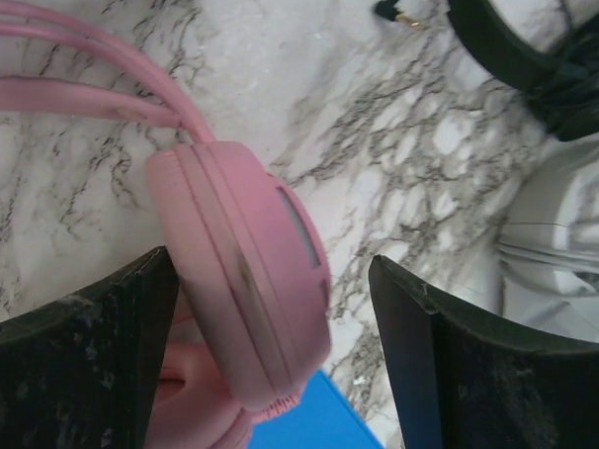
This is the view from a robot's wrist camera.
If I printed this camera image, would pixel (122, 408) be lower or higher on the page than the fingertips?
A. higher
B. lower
B. lower
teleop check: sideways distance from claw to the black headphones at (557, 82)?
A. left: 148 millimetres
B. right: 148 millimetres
B. right: 148 millimetres
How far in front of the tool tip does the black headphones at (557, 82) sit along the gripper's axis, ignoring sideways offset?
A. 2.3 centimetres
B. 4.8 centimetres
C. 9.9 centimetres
C. 9.9 centimetres
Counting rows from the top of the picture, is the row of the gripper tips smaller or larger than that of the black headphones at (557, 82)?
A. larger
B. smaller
A. larger
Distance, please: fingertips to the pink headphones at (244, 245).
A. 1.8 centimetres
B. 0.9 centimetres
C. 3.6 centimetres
C. 3.6 centimetres
